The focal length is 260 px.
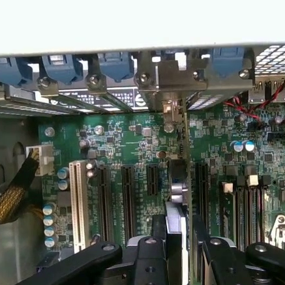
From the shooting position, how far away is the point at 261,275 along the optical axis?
91 millimetres

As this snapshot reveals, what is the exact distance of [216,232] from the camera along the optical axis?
0.214m

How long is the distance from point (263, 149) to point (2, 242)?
20.9cm

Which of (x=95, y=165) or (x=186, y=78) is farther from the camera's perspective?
(x=95, y=165)

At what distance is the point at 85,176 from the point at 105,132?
40 millimetres

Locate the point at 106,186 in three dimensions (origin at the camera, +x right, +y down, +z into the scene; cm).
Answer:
(-2.9, 3.6, 21.4)

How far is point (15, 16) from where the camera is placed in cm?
6.4

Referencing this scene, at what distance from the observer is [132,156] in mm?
217

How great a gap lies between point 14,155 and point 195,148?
0.142 meters

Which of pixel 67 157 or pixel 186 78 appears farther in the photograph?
pixel 67 157

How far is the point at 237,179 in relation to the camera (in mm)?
196

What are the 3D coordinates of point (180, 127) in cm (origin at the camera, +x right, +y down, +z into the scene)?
(3.2, -1.2, 21.2)

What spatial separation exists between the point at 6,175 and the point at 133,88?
0.132 m

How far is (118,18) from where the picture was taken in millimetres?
62

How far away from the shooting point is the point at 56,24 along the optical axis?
6.3 cm

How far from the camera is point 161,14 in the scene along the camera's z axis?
0.202 feet

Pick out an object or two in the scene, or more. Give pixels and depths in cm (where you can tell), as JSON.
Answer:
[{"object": "thin flat gpu card", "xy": [176, 180]}, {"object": "green motherboard", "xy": [263, 148], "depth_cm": 20.9}]
